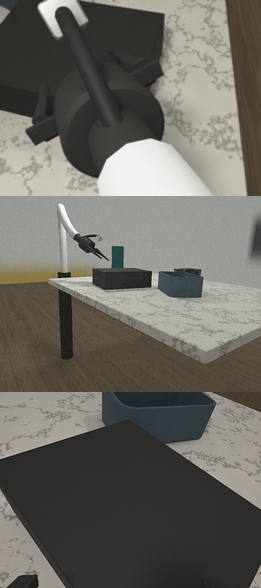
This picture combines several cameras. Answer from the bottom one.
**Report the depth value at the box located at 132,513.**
Somewhere near 7.3 in.

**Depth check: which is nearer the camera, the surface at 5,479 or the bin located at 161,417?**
Closer: the surface at 5,479

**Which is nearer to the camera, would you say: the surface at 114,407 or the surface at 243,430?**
The closer one is the surface at 114,407.

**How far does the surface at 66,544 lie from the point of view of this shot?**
Looks like 6.2 in.

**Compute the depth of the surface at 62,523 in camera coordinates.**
Roughly 6.7 in from the viewpoint.

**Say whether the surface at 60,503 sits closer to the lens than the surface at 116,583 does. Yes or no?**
No

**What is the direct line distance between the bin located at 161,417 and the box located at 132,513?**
Best guess: 10.0 in.

